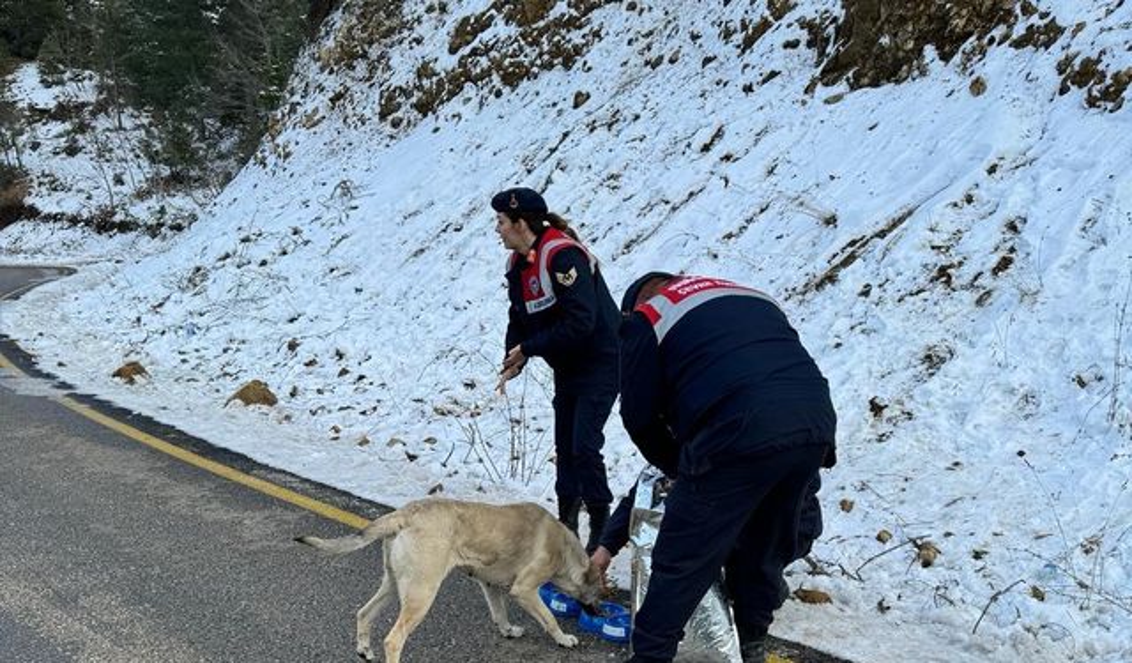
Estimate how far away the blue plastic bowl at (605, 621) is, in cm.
423.0
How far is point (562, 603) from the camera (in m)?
4.52
